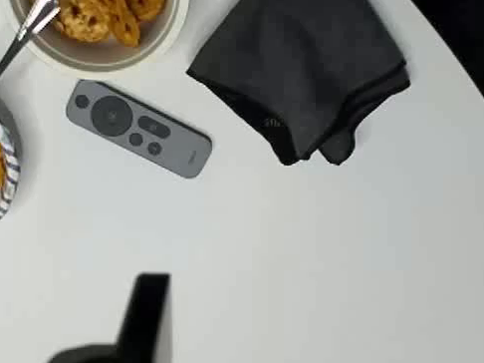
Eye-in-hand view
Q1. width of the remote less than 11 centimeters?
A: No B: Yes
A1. B: Yes

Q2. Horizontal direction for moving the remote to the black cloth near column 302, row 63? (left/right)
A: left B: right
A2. B: right

